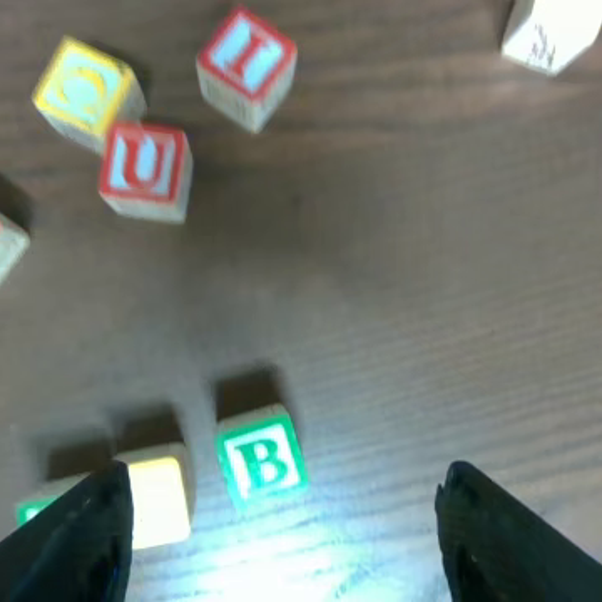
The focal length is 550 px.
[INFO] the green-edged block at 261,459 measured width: 0.029 m
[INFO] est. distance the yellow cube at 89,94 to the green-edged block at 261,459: 0.154 m
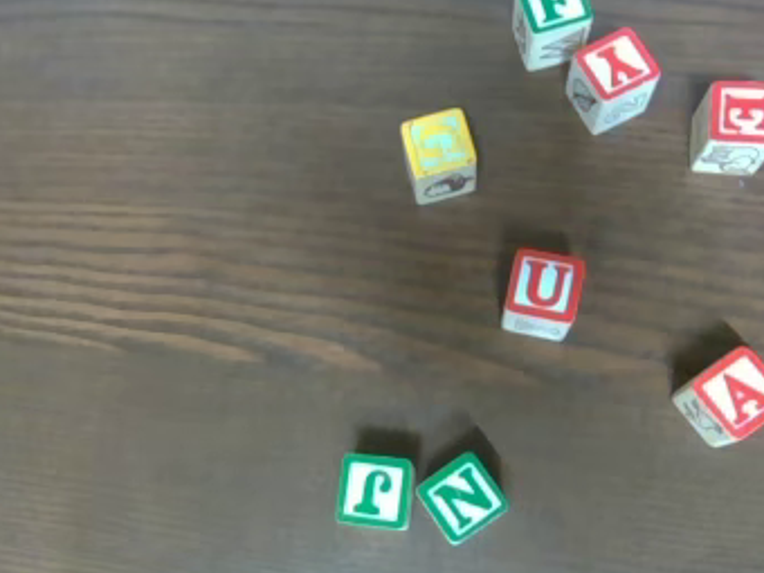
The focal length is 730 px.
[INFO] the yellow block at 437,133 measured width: 0.029 m
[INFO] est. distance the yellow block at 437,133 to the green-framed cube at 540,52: 0.075 m
